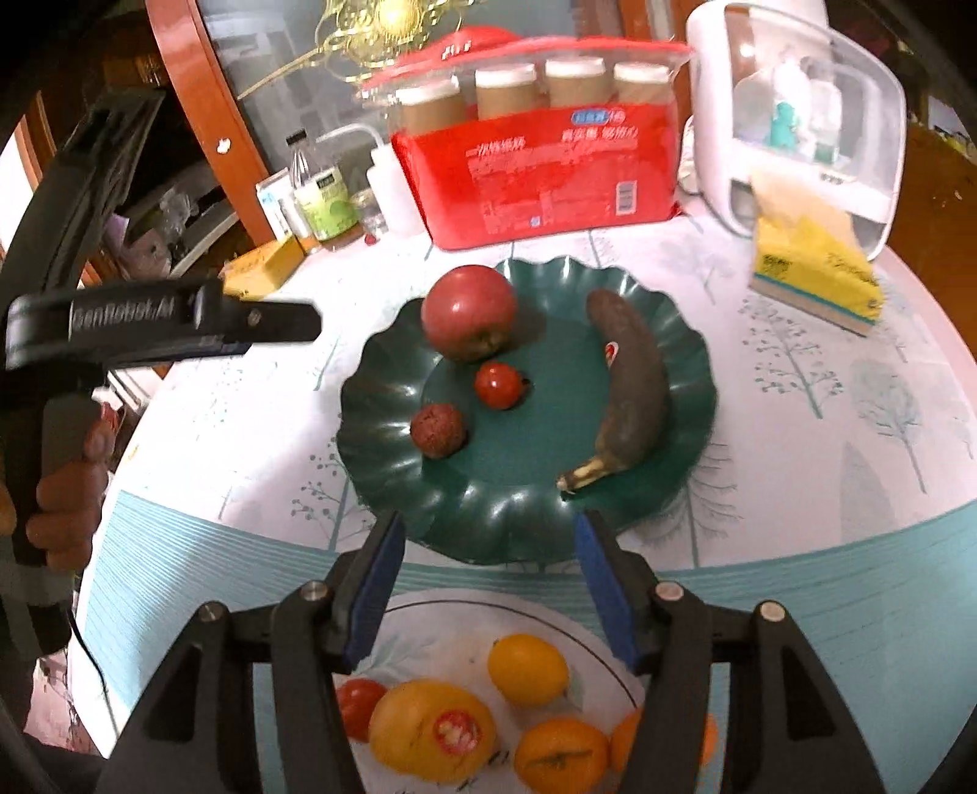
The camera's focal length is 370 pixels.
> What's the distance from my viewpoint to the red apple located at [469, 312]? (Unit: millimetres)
Somewhere near 229 mm.
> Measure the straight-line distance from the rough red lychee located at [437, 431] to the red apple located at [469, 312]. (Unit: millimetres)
Just about 79 mm.
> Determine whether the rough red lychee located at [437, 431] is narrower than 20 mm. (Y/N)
N
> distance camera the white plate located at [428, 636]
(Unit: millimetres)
It's 169 mm away.
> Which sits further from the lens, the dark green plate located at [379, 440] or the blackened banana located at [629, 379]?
The dark green plate, I'd say.
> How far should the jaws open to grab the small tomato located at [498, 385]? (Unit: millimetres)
About 33 mm, judging by the image.
